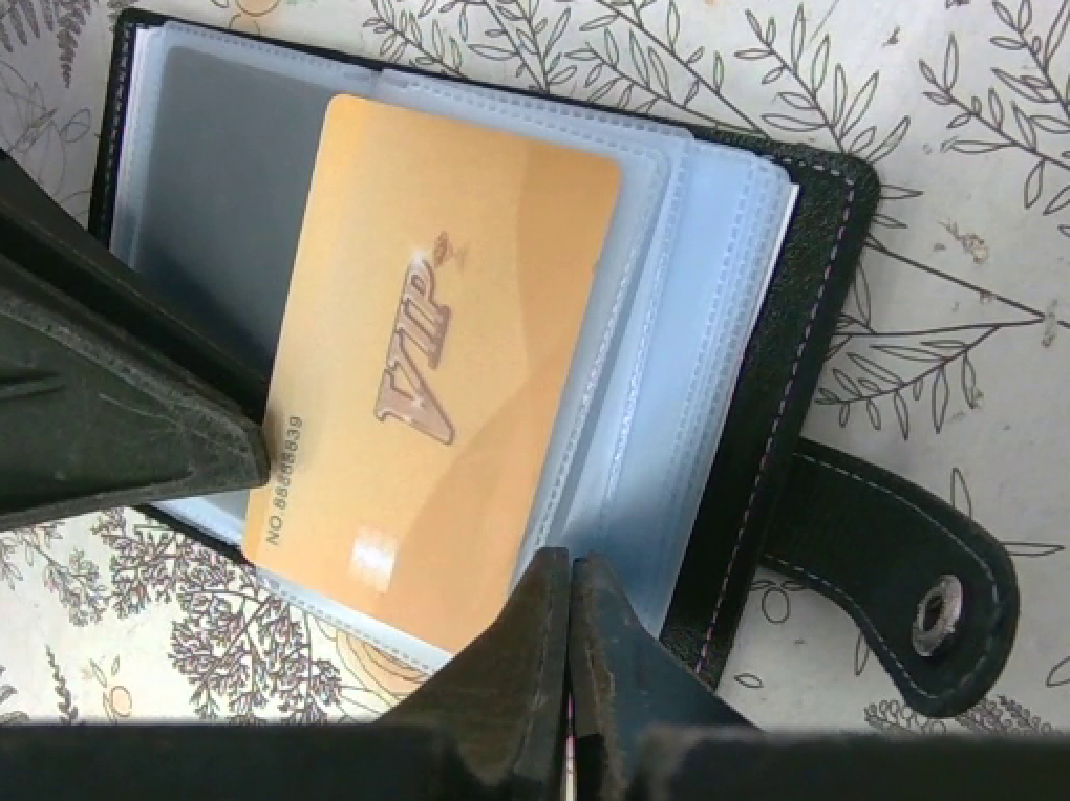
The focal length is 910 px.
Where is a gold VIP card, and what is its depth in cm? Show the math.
Position in the image: (460, 210)
Edges: (358, 609), (478, 129)
Size in pixels = √((478 − 358)² + (609 − 129)²) = 495 px
Actual size ≈ 8.4 cm
Distance = focal length × actual size / size in pixels = 910 × 8.4 / 495 = 15.4 cm
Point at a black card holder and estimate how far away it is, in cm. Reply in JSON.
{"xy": [806, 512], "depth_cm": 13.7}
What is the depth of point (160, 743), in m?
0.03
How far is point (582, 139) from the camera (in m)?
0.14
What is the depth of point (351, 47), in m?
0.17
